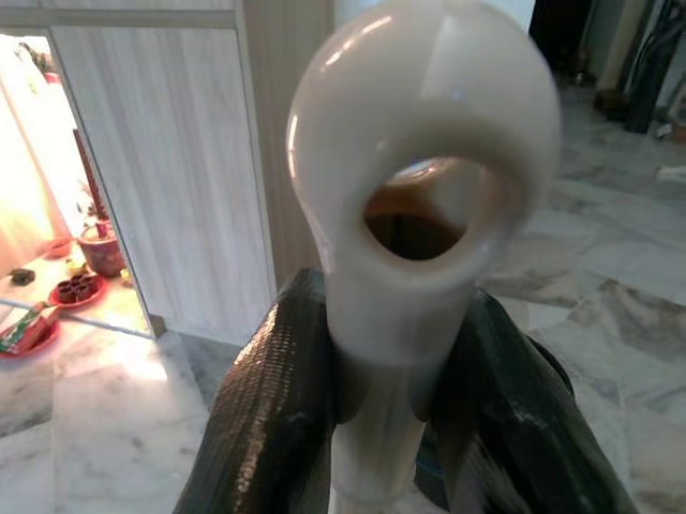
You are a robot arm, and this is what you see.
Could you estimate how far the surface at (178,268) is from the camera? Round it. Reply in plain English.
Answer: I'd say 98 cm.
Answer this for the image: the surface at (263,197) closer to the camera than the surface at (455,337)? True or false?
Answer: False.
What distance separates the surface at (397,463) from the surface at (178,268)? Round it. Reply in plain English.
Answer: Estimated: 97 cm.
How far does the surface at (6,300) sit from the surface at (455,337)? Round it. Reply in plain English.
Answer: Somewhere around 154 cm.
Of the surface at (35,374) and the surface at (397,463), which lies nearer to the camera? Reply in plain English.
Answer: Closer: the surface at (397,463)
